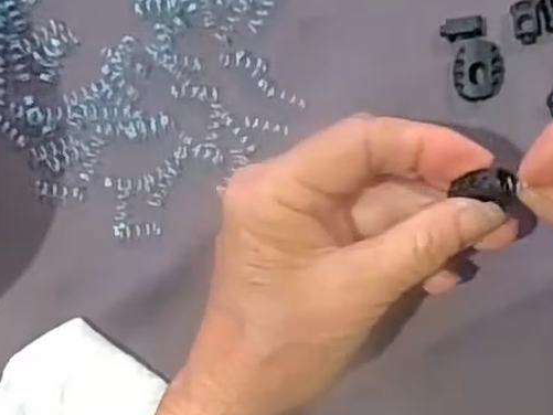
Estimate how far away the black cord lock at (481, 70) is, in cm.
27.3
